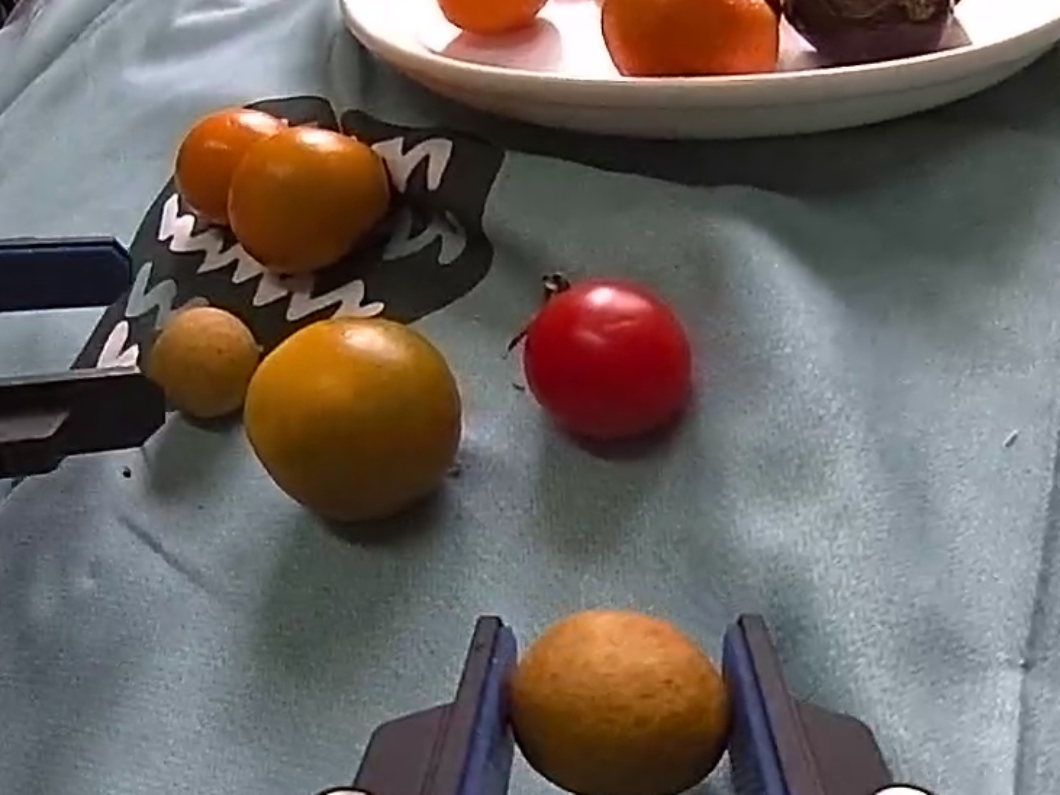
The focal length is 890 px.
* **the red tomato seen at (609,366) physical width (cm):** 3.0
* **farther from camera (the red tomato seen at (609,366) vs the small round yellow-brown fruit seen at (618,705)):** red tomato
